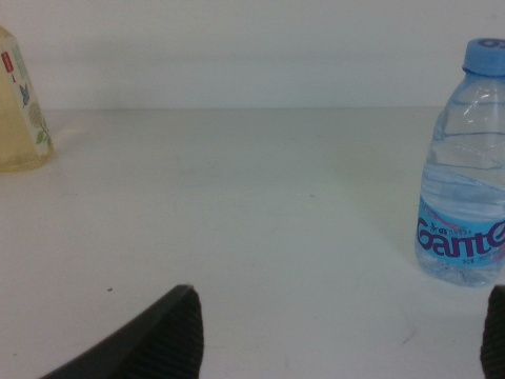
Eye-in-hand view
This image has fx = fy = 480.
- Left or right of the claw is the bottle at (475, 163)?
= right
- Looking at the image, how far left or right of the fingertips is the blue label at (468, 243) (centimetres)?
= right by 9.1
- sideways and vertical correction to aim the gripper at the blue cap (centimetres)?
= right by 8.8; up by 4.9
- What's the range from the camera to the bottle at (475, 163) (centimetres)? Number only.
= 29.2
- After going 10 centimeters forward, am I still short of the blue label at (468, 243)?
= Yes.
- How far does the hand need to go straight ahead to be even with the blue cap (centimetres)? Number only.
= 17.1
